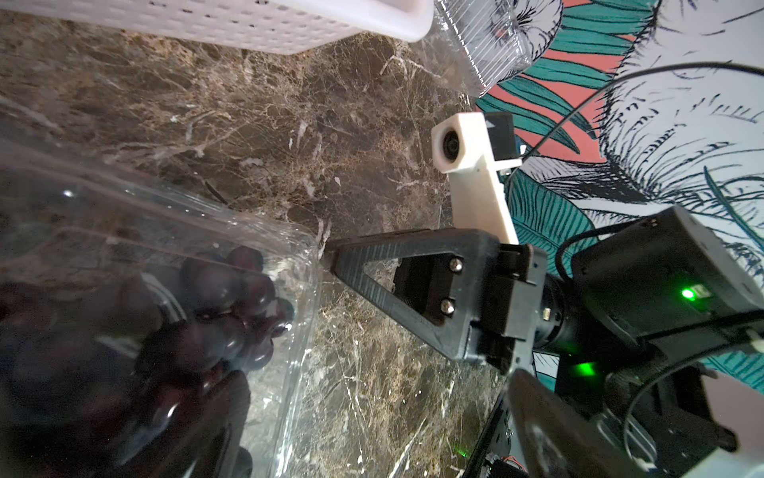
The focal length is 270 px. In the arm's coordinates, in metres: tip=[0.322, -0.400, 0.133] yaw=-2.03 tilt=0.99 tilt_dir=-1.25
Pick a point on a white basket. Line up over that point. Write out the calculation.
White basket: pixel (261, 25)
Going straight down, the gripper lands at: (243, 337)
Offset right in the image ~ -0.025 m (measured in the arm's xy plane; from this camera angle, the point appears right of the landing spot)
Offset up in the image ~ 0.158 m
Image right, in the arm's axes = (cos(yaw), sin(yaw)) = (cos(-2.03), sin(-2.03)) = (-0.443, -0.896)
Image up, in the arm's axes = (-sin(yaw), cos(yaw)) = (0.896, -0.443)
Move = offset right * image right + offset up * image up = -0.025 * (-0.443, -0.896) + 0.158 * (0.896, -0.443) = (0.153, -0.048) m
Target = tip + move = (0.322, -0.400) + (0.153, -0.048) = (0.475, -0.448) m
Length of the move = sqrt(0.153**2 + (-0.048)**2) = 0.160 m
Lined up before moving (within 0.02 m)? 0.160 >= 0.02, so no
